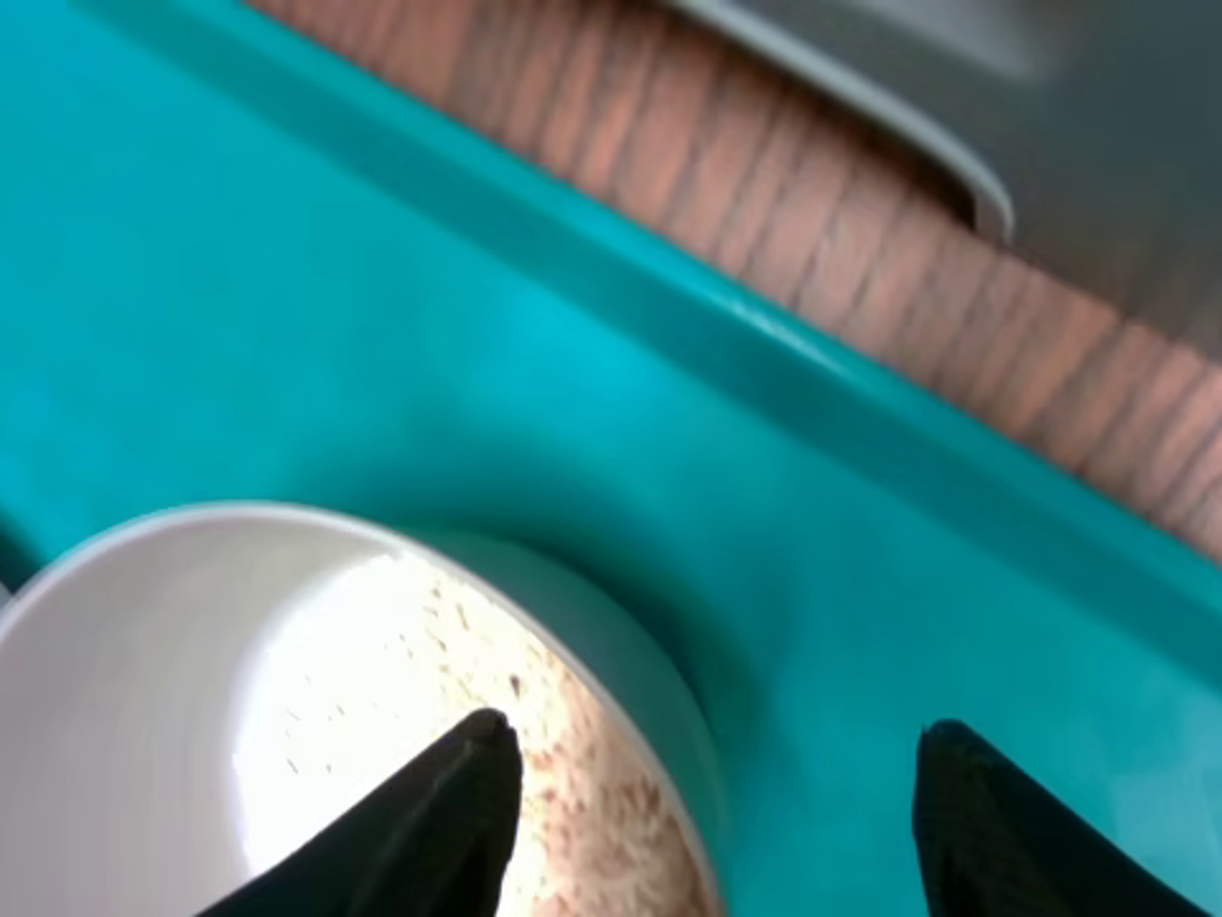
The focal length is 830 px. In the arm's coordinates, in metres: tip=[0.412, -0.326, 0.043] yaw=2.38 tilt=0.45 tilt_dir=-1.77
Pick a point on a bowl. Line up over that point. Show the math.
Bowl: pixel (171, 737)
Going straight down, the gripper lands at: (777, 647)
Gap right in the picture: about -0.100 m
Gap up in the picture: about -0.018 m
Picture right, in the arm's axes = (cos(yaw), sin(yaw)) = (cos(2.38), sin(2.38)) = (-0.724, 0.690)
Picture up, in the arm's axes = (-sin(yaw), cos(yaw)) = (-0.690, -0.724)
Move = gap right * picture right + gap up * picture up = -0.100 * (-0.724, 0.690) + (-0.018) * (-0.690, -0.724) = (0.085, -0.056) m
New position = tip + move = (0.412, -0.326) + (0.085, -0.056) = (0.497, -0.382) m
Length of the move = sqrt(0.085^2 + (-0.056)^2) = 0.102 m
Lined up to begin with (within 0.02 m)? 0.102 >= 0.02, so no
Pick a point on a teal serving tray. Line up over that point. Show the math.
Teal serving tray: pixel (263, 296)
Going straight down, the gripper lands at: (777, 647)
Gap right in the picture: about -0.096 m
Gap up in the picture: about 0.059 m
Picture right, in the arm's axes = (cos(yaw), sin(yaw)) = (cos(2.38), sin(2.38)) = (-0.724, 0.690)
Picture up, in the arm's axes = (-sin(yaw), cos(yaw)) = (-0.690, -0.724)
Move = gap right * picture right + gap up * picture up = -0.096 * (-0.724, 0.690) + 0.059 * (-0.690, -0.724) = (0.029, -0.109) m
New position = tip + move = (0.412, -0.326) + (0.029, -0.109) = (0.441, -0.435) m
Length of the move = sqrt(0.029^2 + (-0.109)^2) = 0.113 m
Lined up to begin with (within 0.02 m)? 0.113 >= 0.02, so no
